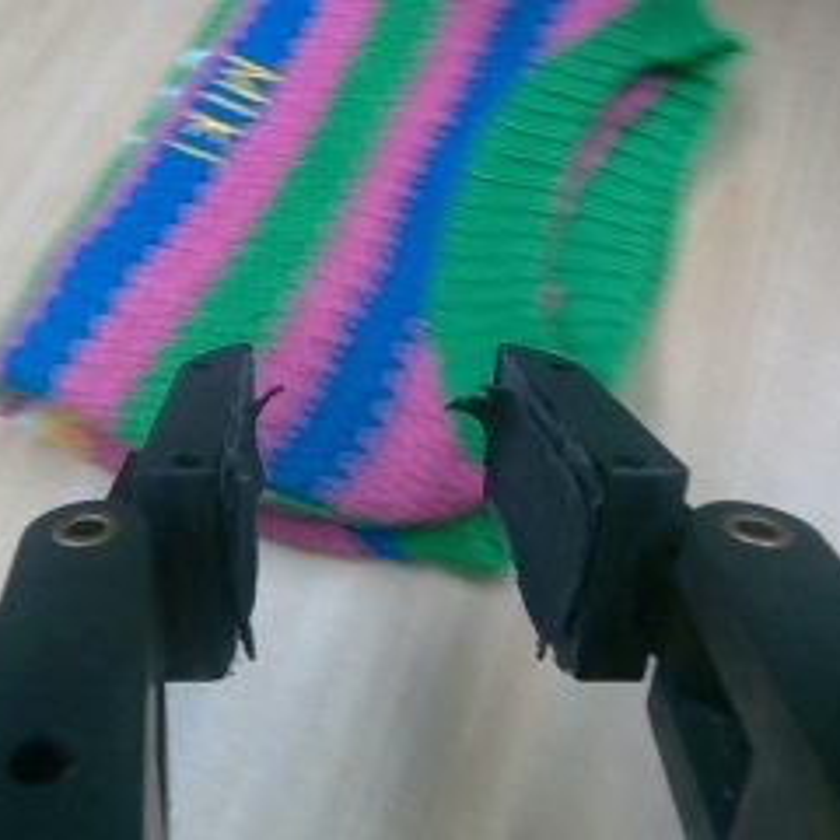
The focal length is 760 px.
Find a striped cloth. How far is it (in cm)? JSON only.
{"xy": [383, 201], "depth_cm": 16.3}
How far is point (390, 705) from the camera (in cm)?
13.6
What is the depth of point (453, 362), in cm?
14.8
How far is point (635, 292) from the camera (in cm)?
15.9
